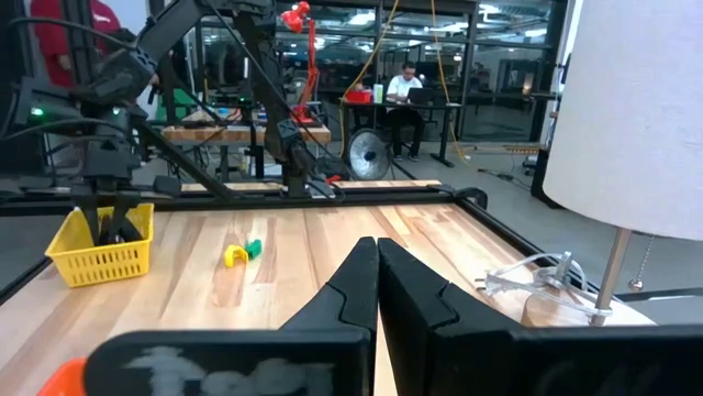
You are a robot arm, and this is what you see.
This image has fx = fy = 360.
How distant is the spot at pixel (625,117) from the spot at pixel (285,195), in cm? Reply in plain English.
The Euclidean distance from the spot at pixel (285,195) to the spot at pixel (625,117) measures 61.3 centimeters.
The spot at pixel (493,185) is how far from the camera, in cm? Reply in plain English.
The spot at pixel (493,185) has a depth from the camera of 350.7 centimeters.
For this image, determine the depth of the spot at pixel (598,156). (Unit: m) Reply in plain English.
Along the camera's viewing axis, the spot at pixel (598,156) is 0.288 meters out.
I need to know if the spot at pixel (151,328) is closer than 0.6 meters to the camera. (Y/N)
Y
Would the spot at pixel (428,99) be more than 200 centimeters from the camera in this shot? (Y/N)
Y
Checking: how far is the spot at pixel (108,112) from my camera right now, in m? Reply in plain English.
The spot at pixel (108,112) lies at roughly 0.490 meters from the camera.
